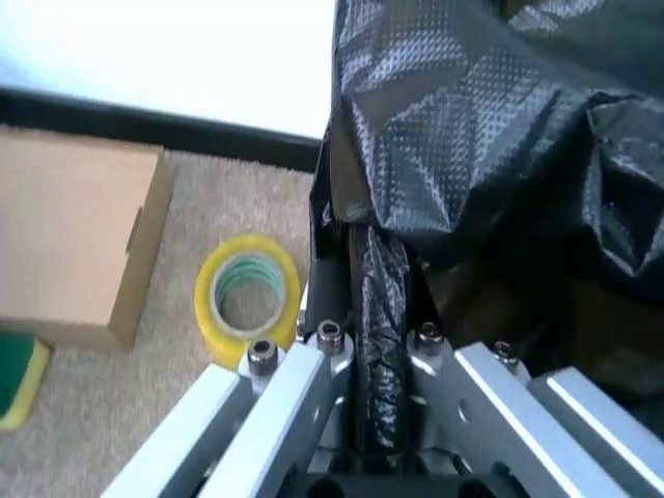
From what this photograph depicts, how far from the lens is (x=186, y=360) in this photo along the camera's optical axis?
1.299 ft

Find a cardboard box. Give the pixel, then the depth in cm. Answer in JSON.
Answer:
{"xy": [74, 239], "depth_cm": 37.6}

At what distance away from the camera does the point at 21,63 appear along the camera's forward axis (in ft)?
1.49

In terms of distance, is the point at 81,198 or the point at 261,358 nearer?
the point at 261,358

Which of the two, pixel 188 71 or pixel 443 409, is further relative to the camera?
pixel 188 71

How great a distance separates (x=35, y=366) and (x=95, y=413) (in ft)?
0.23

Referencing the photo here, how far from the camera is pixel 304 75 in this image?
441 millimetres

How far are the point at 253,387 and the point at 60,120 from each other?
1.921ft

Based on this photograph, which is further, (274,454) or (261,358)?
(261,358)

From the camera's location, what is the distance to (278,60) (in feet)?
1.41

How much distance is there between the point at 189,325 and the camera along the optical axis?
41.4 cm

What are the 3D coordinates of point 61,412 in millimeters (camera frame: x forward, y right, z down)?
(355, -286, 128)

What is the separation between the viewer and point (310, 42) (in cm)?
41.1

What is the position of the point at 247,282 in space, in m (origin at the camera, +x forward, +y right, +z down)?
(0.437, -0.108, 0.030)

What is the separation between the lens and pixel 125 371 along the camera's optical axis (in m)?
0.38

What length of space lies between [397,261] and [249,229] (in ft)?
1.34

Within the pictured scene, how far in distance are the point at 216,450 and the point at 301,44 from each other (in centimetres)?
40.8

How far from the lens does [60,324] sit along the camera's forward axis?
0.34m
